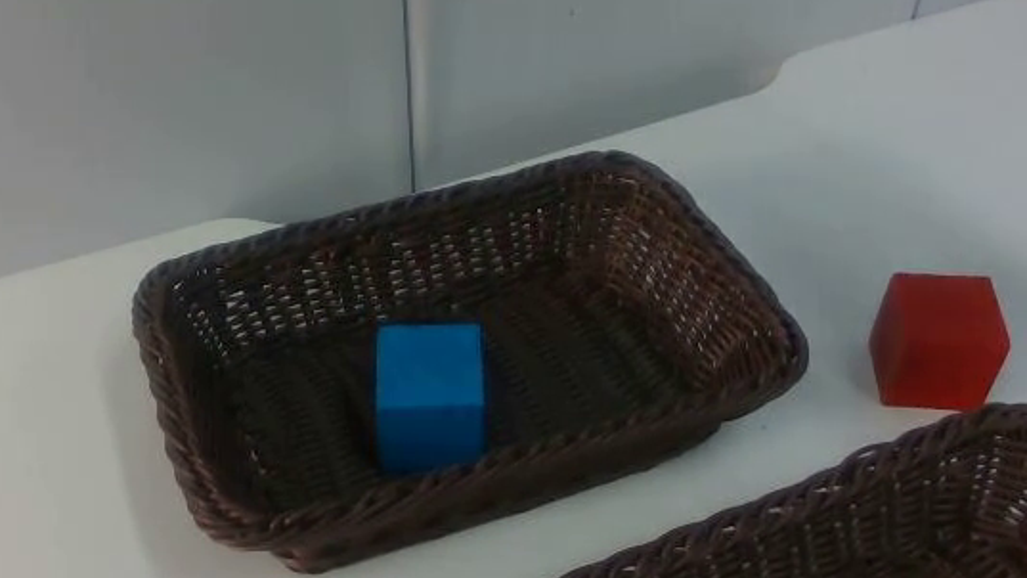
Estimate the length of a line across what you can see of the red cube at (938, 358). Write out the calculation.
True size: about 6.6 cm
Edge pixels: (937, 406), (942, 276)
Size in the image = sqrt((942 - 937)^2 + (406 - 276)^2) = 130 px
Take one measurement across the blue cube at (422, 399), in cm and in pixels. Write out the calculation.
True size: about 4.7 cm
Edge pixels: (377, 399), (482, 399)
Size in the image = 482 - 377 = 105 px
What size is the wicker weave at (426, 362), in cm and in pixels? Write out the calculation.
True size: about 29.4 cm
Edge pixels: (166, 438), (750, 268)
Size in the image = sqrt((750 - 166)^2 + (438 - 268)^2) = 608 px
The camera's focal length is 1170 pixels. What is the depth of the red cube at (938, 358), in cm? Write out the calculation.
Distance from the camera = focal length * true size / size in the image = 1170 * 6.6 / 130 = 59.4 cm
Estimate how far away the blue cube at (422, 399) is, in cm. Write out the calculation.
Distance from the camera = focal length * true size / size in the image = 1170 * 4.7 / 105 = 52.4 cm
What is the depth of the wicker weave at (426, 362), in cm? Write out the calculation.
Distance from the camera = focal length * true size / size in the image = 1170 * 29.4 / 608 = 56.6 cm
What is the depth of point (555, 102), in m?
0.785
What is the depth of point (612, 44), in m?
0.772
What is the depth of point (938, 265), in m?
0.681
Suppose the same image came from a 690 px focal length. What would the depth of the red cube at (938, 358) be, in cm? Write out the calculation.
Distance from the camera = focal length * true size / size in the image = 690 * 6.6 / 130 = 35.0 cm
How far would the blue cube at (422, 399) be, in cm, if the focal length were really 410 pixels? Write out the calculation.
Distance from the camera = focal length * true size / size in the image = 410 * 4.7 / 105 = 18.4 cm
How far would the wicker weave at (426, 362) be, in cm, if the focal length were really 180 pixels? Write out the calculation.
Distance from the camera = focal length * true size / size in the image = 180 * 29.4 / 608 = 8.7 cm
